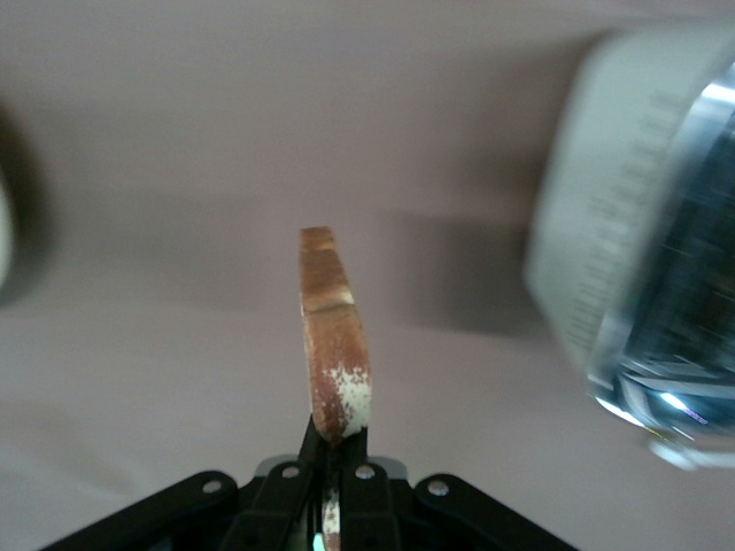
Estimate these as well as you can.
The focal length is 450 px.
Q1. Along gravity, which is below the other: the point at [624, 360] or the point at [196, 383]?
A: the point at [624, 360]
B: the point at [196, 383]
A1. B

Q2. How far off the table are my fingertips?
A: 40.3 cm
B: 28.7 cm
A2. B

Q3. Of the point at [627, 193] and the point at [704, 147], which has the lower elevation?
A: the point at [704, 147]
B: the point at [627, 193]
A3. B

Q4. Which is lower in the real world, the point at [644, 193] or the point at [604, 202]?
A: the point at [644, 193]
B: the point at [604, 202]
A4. B

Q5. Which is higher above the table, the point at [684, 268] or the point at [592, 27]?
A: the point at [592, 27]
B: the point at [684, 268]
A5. B

